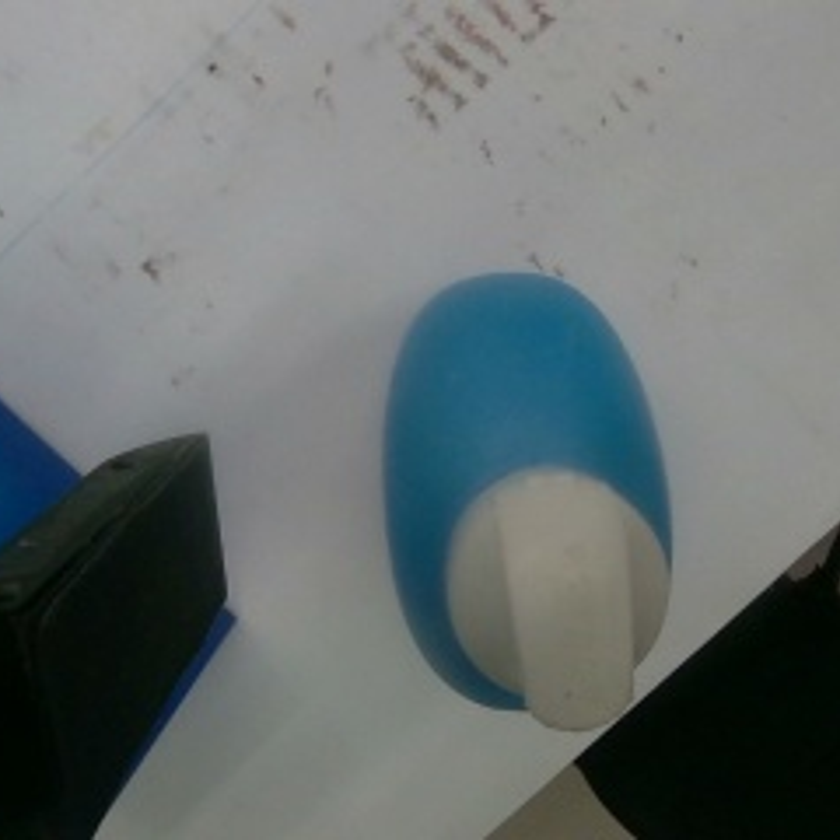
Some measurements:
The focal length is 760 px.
Q: Is the white cap small enough across to fit a 0.6 inches opening? Reply YES or NO.
A: NO
Q: Depth to the white cap, please. Reply in plain English.
A: About 4.0 inches.
